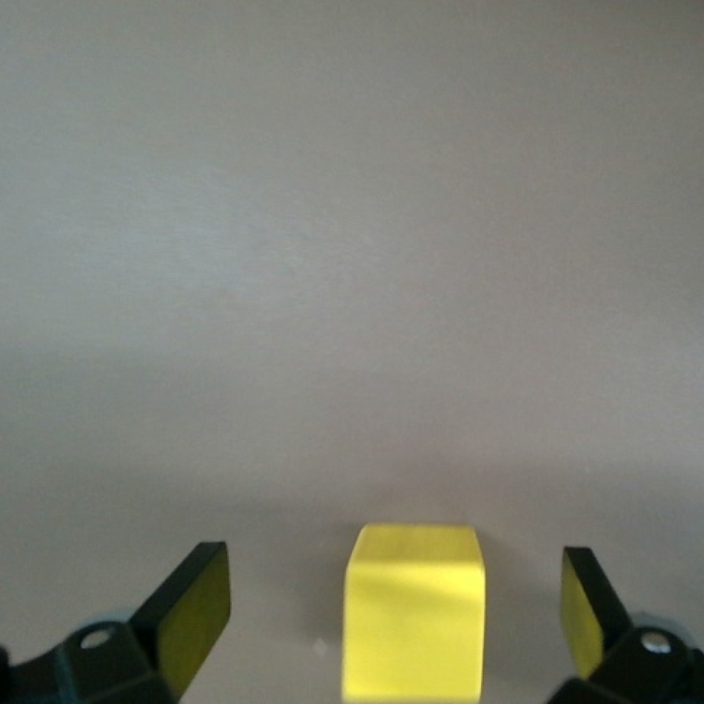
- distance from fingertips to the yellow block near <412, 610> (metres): 0.041
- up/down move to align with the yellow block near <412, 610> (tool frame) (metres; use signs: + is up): -0.031
